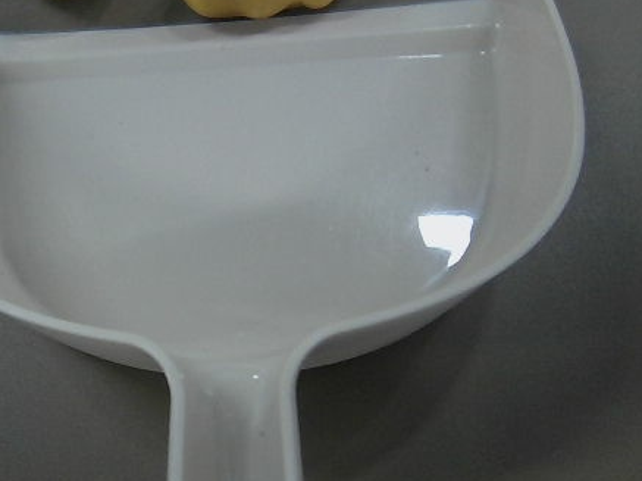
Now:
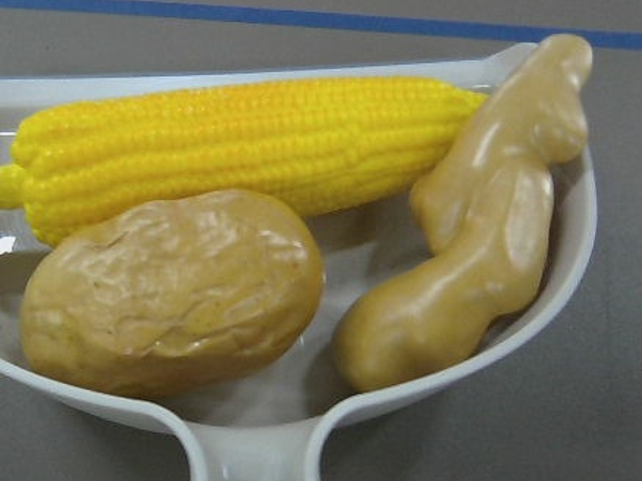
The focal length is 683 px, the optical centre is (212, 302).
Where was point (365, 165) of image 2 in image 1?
moved
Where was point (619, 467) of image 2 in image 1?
[552, 343]
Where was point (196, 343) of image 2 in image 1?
moved
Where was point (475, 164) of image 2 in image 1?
moved
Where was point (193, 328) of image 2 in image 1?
moved
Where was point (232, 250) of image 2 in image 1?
moved
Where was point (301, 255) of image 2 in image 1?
moved
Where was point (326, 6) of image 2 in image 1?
out of view
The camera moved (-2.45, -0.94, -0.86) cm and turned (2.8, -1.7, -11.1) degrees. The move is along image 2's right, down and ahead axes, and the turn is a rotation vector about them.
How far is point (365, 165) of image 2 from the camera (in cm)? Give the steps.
Same point in image 1: it moved, so can't triangulate
Estimated depth: about 22.4 cm
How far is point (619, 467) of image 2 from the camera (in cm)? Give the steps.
Same point in image 1: (552, 343)
Lens distortion: small
With the camera's turn undone = (552, 343) rotated by (-2.8, 1.7, 11.1) degrees = (562, 446)
Parallax in x = 562 - 619 = -57 px
Pixels from centre = 562 - 212 = 350 px
Depth = (focal length * move right - pixels from centre * move ahead) / parallax = (683 * (-2.45) - 350 * (-0.86)) / (-57) = (-1673.35 - (-301)) / (-57) = -1372.35 / (-57) = 24.1 cm
